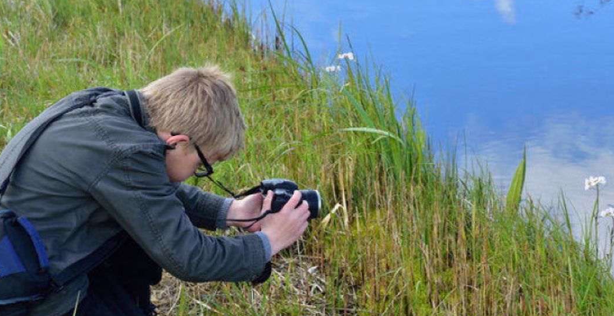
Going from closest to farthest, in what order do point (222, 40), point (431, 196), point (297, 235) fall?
point (297, 235) → point (431, 196) → point (222, 40)

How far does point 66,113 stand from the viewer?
2095 mm

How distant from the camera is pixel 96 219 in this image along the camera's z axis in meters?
2.08

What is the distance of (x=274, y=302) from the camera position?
264cm

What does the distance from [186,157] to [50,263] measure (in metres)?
0.44

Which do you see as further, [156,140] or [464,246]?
[464,246]

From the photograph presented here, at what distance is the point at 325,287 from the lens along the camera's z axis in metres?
2.76

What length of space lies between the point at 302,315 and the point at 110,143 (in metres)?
0.98

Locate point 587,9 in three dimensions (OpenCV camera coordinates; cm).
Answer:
(181, -96, 524)

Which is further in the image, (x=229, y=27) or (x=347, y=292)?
(x=229, y=27)

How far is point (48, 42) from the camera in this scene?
14.3 feet

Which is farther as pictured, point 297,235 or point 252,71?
point 252,71

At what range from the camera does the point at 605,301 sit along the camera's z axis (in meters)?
2.58

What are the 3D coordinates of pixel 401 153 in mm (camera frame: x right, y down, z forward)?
(371, -16, 3185)

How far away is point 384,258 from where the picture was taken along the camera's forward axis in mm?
2724

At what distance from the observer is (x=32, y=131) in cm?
207

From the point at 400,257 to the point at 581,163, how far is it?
148 cm

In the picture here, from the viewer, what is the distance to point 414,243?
2.73 metres

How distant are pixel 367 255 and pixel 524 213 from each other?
0.84 m

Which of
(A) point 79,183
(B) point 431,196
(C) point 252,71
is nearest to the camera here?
(A) point 79,183

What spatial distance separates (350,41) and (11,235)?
297 cm

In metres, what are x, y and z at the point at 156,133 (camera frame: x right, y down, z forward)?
(-0.40, -0.07, 2.14)

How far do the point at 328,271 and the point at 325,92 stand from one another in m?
1.17
